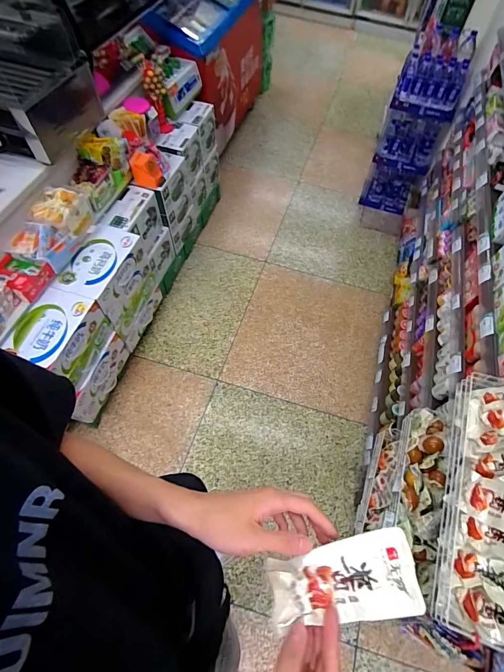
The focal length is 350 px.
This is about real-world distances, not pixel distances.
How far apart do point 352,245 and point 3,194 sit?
1720 mm

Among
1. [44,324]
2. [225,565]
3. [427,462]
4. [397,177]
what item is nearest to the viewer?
[427,462]

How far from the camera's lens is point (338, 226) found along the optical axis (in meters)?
2.192

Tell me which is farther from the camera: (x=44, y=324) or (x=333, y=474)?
(x=333, y=474)

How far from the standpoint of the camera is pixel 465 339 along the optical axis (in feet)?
3.326

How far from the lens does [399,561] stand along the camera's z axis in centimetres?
36.3

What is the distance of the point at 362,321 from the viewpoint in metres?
1.888

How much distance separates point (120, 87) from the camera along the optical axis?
1.474 m

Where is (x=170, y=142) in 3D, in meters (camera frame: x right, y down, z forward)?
(-0.380, -0.918, 1.659)

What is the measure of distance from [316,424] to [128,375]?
92.1 centimetres

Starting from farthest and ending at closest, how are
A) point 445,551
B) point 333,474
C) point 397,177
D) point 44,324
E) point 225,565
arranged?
point 397,177, point 333,474, point 225,565, point 44,324, point 445,551

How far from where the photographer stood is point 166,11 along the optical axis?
5.871ft

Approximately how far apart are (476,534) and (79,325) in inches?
47.98

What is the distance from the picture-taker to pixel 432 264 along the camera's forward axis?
144.7cm

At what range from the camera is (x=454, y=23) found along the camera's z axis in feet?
5.018

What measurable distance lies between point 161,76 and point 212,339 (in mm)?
1198

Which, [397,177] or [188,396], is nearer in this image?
[188,396]

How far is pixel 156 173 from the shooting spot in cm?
154.7

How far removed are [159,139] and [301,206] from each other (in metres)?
0.992

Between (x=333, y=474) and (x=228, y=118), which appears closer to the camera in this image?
(x=333, y=474)

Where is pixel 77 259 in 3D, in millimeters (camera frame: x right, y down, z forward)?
(-646, -288, 1348)

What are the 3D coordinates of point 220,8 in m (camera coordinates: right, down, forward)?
(-0.183, -2.004, 2.091)

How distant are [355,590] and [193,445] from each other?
1299 mm
